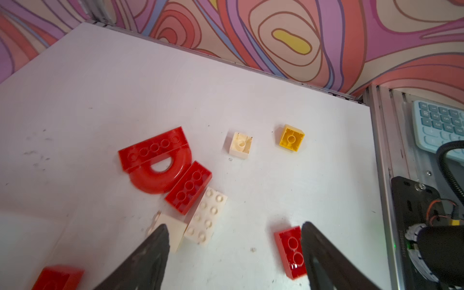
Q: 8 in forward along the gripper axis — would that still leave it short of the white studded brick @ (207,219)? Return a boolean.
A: False
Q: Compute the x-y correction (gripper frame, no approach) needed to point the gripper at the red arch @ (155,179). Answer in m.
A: Left 0.111 m, then down 0.063 m.
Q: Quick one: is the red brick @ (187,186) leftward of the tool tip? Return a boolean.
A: True
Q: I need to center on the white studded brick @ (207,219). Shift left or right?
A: Left.
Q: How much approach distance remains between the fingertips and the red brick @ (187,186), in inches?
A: 4.7 in.
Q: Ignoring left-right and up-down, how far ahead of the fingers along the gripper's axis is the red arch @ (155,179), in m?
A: 0.128 m.
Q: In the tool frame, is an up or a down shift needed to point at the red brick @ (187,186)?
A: Down.
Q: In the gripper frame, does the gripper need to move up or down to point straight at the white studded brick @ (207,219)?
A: Down.
